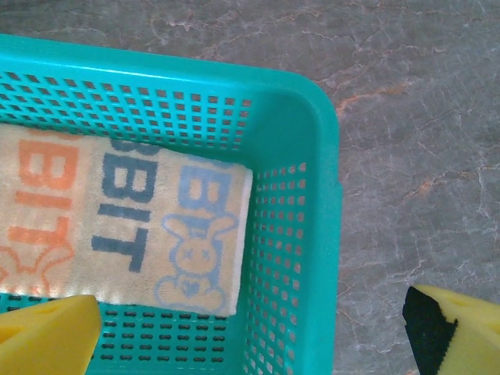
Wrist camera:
Relative to the towel at column 122, row 222, is the teal basket at column 266, row 120 up or down in the image? -> Up
Is the towel at column 122, row 222 to the left or right of the teal basket at column 266, row 120 in the image? -> Left
